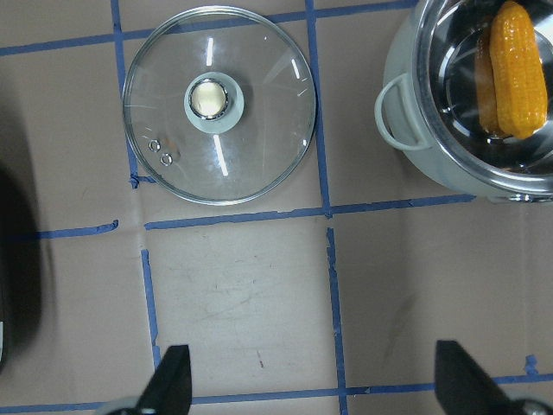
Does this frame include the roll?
no
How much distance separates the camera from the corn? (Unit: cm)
39.3cm
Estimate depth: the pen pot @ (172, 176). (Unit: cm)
no pen pot in view
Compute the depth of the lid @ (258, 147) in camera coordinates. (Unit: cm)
49.9cm
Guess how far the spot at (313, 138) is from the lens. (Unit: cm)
49.6cm
